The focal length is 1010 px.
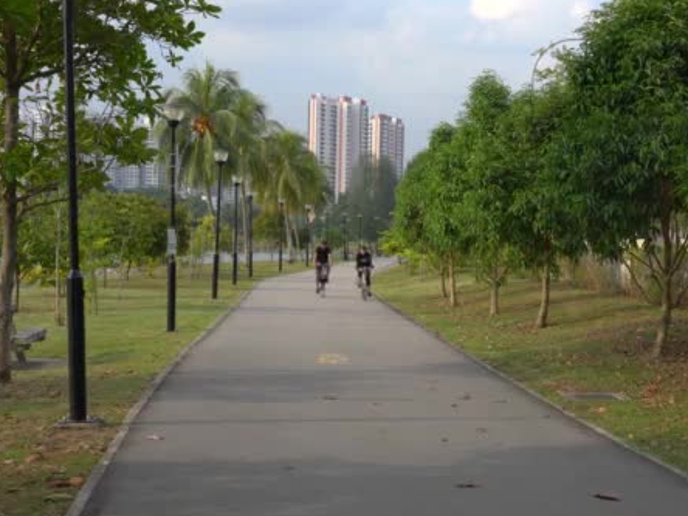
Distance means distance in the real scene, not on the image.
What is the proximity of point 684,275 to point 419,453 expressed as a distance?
1367 centimetres

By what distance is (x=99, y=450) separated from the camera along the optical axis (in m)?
8.20

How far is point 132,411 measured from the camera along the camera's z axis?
9925 mm

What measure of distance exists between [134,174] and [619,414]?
42.3 metres

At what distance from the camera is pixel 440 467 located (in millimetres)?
7693

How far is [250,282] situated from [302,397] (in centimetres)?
3221

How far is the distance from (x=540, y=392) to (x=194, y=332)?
874 cm

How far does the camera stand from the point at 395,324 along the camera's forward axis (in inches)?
848

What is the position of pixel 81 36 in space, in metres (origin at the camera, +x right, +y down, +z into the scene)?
(-3.03, -2.55, 11.70)

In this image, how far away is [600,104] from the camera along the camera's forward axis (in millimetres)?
13513

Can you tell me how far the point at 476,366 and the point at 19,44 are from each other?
24.0ft

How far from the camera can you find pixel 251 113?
5274cm

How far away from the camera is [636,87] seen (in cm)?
1320

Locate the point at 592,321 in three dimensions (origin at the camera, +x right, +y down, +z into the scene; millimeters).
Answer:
(4767, 1218, 19251)

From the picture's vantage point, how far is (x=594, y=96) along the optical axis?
13.6 metres

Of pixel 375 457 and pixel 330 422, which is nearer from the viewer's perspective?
pixel 375 457

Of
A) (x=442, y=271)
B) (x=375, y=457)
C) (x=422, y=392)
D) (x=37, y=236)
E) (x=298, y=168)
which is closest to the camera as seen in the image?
(x=375, y=457)

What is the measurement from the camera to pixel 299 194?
7033 centimetres

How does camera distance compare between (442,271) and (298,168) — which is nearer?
(442,271)

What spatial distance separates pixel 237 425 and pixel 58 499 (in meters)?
2.92

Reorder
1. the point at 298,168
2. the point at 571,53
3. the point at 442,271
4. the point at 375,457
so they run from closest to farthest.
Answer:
the point at 375,457
the point at 571,53
the point at 442,271
the point at 298,168

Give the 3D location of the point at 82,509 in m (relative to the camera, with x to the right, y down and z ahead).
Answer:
(-1.62, 1.56, 6.30)

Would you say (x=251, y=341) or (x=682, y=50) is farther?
(x=251, y=341)
